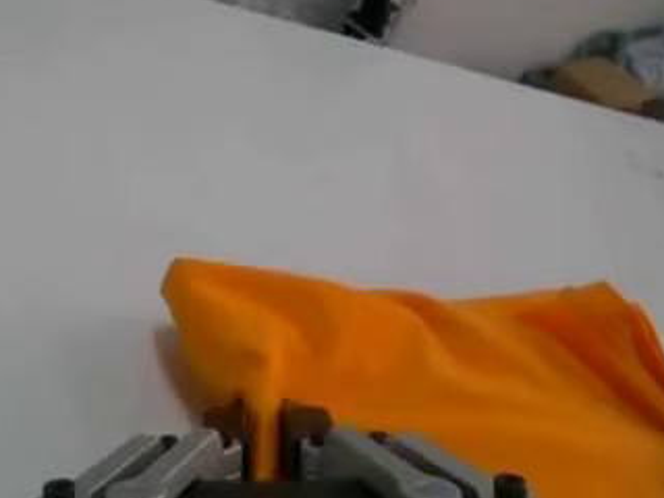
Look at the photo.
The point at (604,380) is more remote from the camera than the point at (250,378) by 4 inches.
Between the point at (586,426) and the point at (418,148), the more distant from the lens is the point at (418,148).
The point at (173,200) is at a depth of 13 inches.
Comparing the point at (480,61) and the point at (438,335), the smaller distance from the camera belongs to the point at (438,335).
